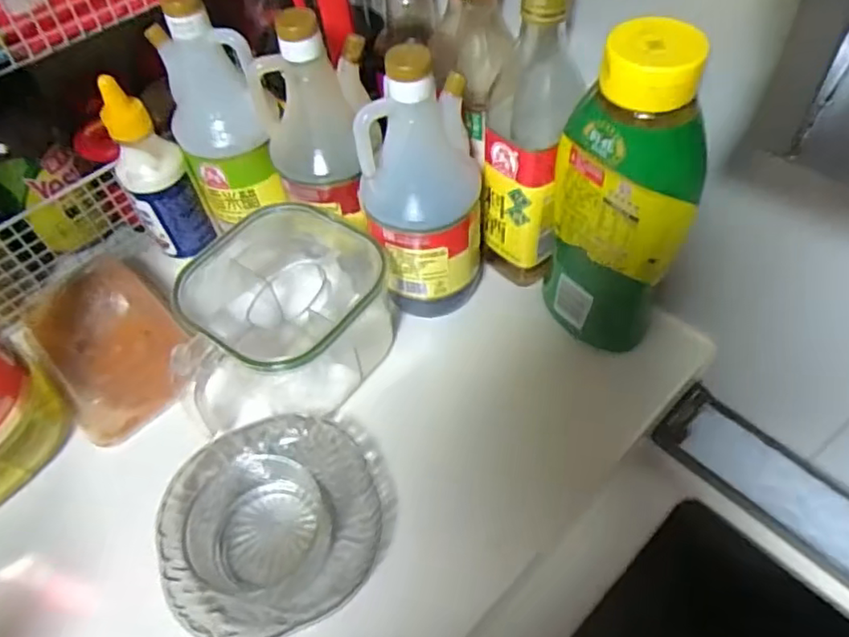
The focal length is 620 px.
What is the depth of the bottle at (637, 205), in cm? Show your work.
Edge pixels: (650, 17), (609, 351)
Physical size ≈ 22.3 cm
Apparent size = sqrt((650 - 609)^2 + (351 - 17)^2) = 337 px
Distance from the camera = focal length * physical size / apparent size = 620 * 22.3 / 337 = 41.0 cm
